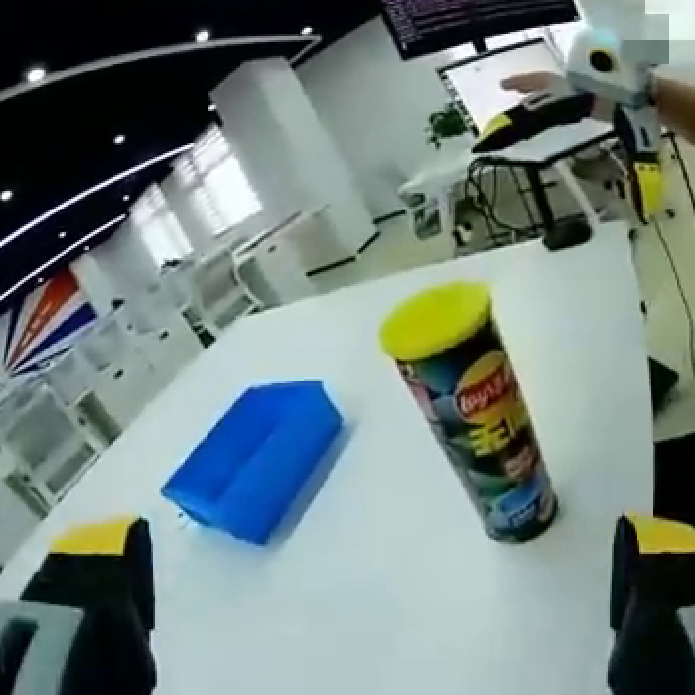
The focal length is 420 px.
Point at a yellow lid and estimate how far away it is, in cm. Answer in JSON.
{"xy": [435, 318], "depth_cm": 24.0}
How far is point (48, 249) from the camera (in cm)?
472.9
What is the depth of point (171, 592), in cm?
39.6
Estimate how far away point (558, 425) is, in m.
0.390
